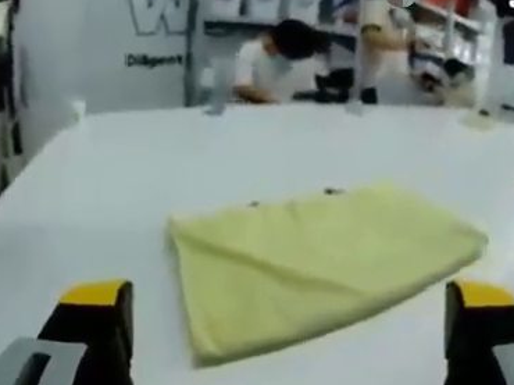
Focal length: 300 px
1. If I'm looking through this camera, how far away is the shelving seen at column 268, row 3? Reply in plain English.
The camera is separated from the shelving seen at column 268, row 3 by 2024 millimetres.
2. Identify the one closer to the camera: the white table seen at column 393, row 157 or pixel column 332, row 349. Reply in plain English.
Measured from the camera, the closer of the white table seen at column 393, row 157 and pixel column 332, row 349 is pixel column 332, row 349.
3. Distance of the pale yellow folded cloth garment seen at column 317, row 269 from the lens? Reply in plain English.
The pale yellow folded cloth garment seen at column 317, row 269 has a depth from the camera of 312 millimetres.
4. What depth does the camera see pixel column 417, row 192 at? Reply in plain English.
The camera is separated from pixel column 417, row 192 by 491 millimetres.
